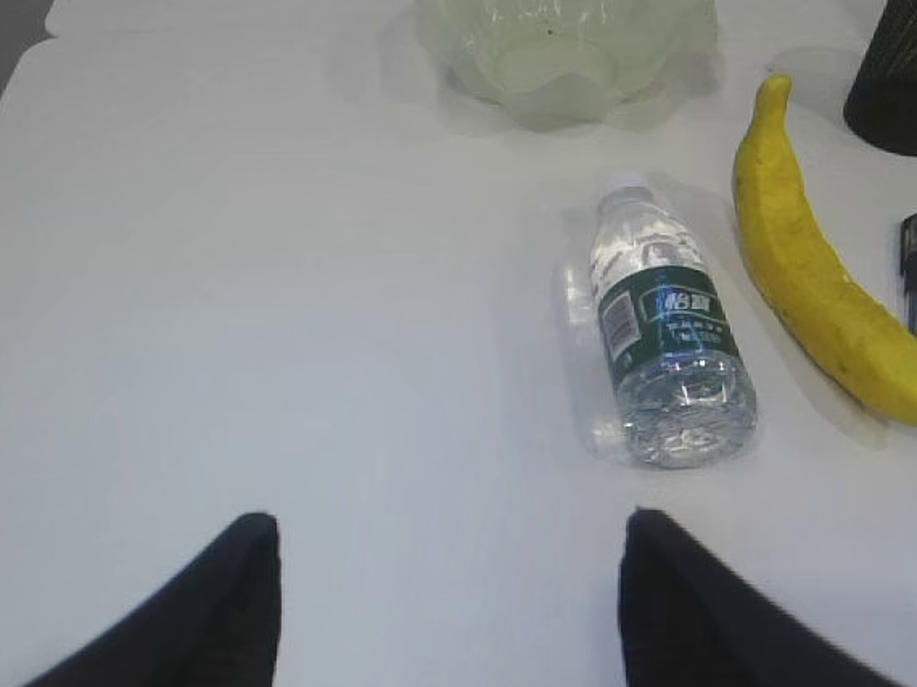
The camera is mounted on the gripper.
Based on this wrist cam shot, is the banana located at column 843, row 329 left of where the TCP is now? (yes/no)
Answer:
no
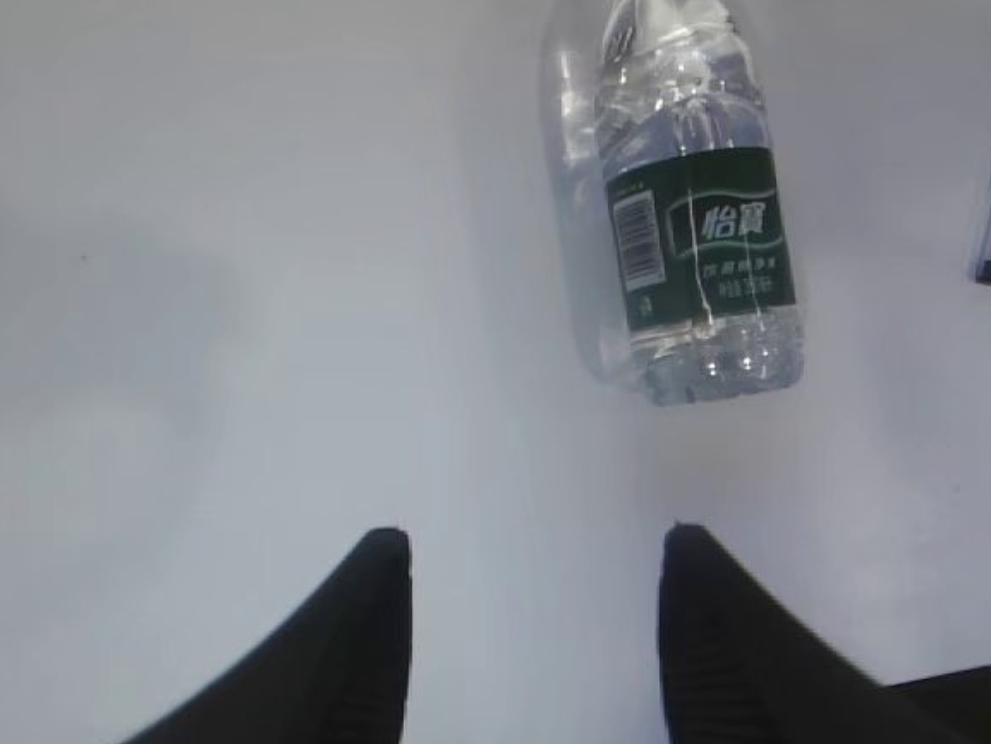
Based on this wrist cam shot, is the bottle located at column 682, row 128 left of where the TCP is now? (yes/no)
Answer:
no
